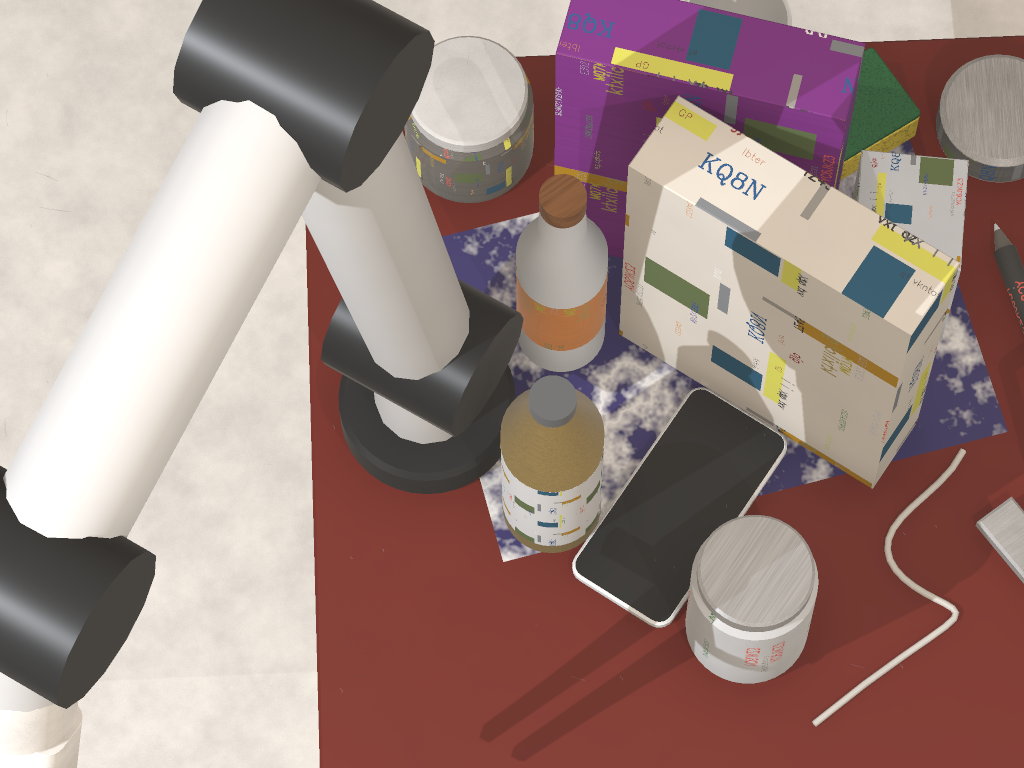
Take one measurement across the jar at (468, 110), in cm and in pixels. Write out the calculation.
Real size ~ 11.9 cm
Opposite edges: (468, 36), (468, 202)
Size in pixels = 202 - 36 = 166 px
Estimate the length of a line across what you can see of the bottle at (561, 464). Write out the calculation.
Real size ~ 6.4 cm
Opposite edges: (501, 464), (602, 464)
Size in pixels = 602 - 501 = 101 px
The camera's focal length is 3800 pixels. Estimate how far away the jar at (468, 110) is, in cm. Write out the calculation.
Depth = focal length * real size / size in pixels = 3800 * 11.9 / 166 = 272.4 cm
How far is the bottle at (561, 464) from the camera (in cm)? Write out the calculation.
Depth = focal length * real size / size in pixels = 3800 * 6.4 / 101 = 240.8 cm
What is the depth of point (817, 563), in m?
2.54
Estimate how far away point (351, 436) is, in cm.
253.6
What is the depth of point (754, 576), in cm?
240.4
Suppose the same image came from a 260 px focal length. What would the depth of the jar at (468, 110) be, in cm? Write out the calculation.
Depth = focal length * real size / size in pixels = 260 * 11.9 / 166 = 18.6 cm
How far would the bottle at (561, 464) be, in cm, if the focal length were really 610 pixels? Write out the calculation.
Depth = focal length * real size / size in pixels = 610 * 6.4 / 101 = 38.7 cm
